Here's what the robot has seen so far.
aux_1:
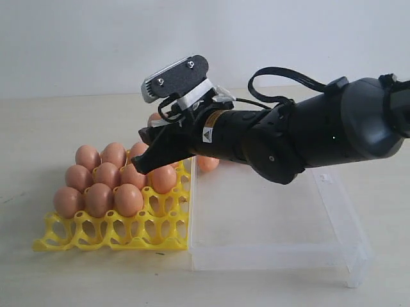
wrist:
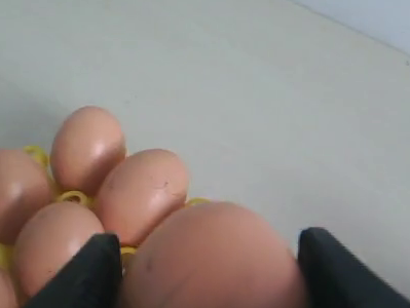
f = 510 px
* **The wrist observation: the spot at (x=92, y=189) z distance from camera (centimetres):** 27.8
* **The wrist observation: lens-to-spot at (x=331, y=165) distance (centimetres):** 36.4
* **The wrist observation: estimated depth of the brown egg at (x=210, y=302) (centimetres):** 8.8
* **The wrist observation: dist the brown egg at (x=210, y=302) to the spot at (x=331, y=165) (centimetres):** 29.1
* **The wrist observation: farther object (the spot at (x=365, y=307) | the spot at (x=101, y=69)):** spot at (x=101, y=69)
